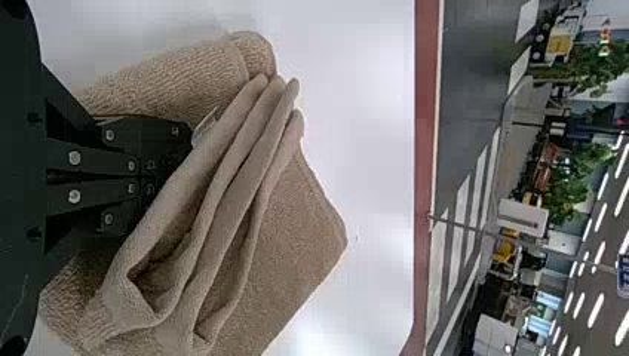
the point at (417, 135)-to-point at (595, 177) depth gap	9.03 m.
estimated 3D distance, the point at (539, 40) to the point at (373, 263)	8.94 m.
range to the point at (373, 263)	0.50 m.
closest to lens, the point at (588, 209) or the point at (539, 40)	The point at (539, 40).
